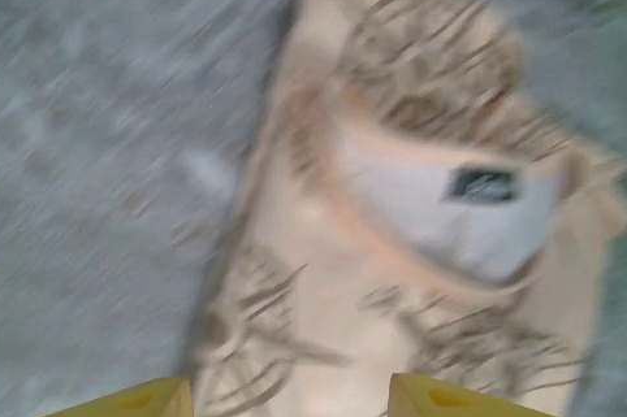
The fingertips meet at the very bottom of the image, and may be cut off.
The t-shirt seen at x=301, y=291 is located 13 cm from the end effector's fingertips.
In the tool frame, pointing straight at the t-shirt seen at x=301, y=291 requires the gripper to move down.
